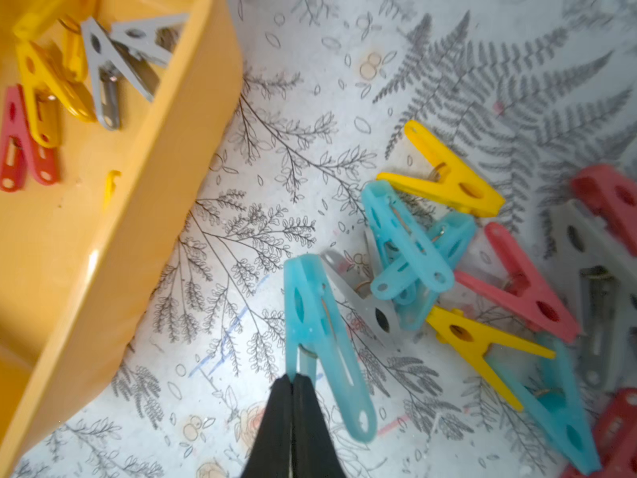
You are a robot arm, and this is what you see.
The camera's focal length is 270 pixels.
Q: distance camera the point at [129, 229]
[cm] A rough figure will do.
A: 9
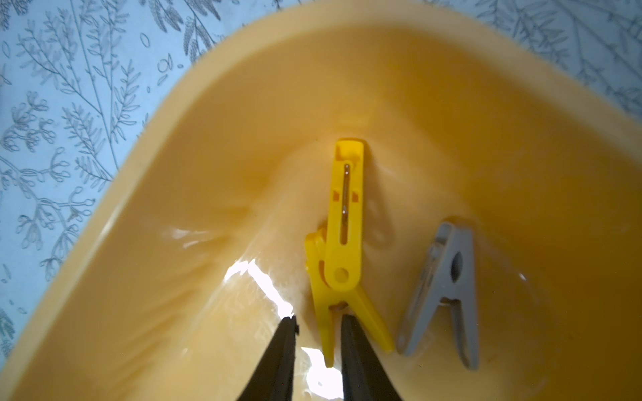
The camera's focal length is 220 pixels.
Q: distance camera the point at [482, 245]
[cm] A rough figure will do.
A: 10
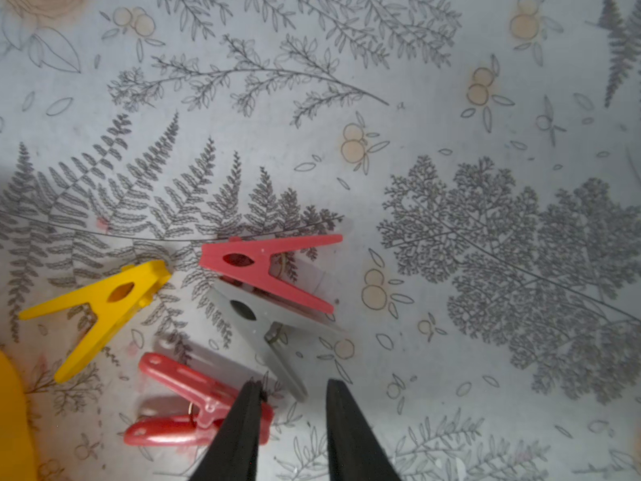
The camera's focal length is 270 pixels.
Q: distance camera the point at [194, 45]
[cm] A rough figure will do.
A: 12
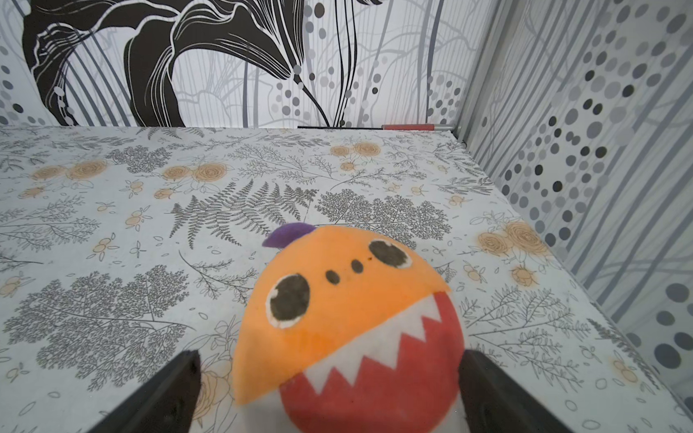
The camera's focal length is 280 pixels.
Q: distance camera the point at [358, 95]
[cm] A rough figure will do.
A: 46
